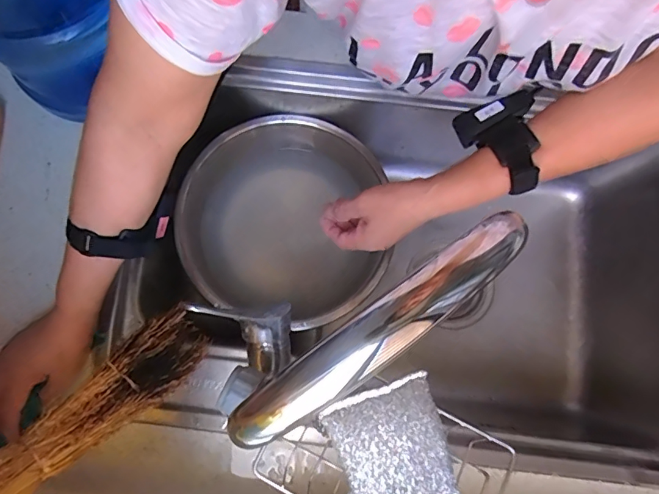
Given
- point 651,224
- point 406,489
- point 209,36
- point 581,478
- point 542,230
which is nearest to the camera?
point 209,36

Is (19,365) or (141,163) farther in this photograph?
(19,365)

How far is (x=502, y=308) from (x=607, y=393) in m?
0.178

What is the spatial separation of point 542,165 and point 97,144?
374mm

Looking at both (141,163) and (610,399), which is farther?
(610,399)

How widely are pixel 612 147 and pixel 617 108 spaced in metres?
0.031

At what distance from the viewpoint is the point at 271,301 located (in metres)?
0.723

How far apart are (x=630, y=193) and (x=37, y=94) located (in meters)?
0.799

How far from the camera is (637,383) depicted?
66.9 centimetres

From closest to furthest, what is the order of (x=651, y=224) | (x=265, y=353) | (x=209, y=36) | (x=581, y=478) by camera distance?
(x=209, y=36) < (x=265, y=353) < (x=581, y=478) < (x=651, y=224)

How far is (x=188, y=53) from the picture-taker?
29.9 cm

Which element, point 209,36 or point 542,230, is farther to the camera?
point 542,230

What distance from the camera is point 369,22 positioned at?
1.061 feet

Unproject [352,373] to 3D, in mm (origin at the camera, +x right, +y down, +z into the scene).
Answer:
(8, 49, 181)

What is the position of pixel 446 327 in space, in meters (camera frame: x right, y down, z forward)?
(0.185, 0.128, 0.759)

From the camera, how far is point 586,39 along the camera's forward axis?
33.4 cm

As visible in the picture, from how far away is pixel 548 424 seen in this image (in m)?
0.703

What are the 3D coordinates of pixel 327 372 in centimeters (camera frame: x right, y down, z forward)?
(-0.1, 5.0, 18.4)

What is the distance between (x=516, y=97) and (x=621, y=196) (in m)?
0.380

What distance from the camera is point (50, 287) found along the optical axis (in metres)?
0.514

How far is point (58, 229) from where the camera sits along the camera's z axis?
533mm

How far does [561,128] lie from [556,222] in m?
0.438

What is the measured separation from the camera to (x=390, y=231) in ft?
1.537
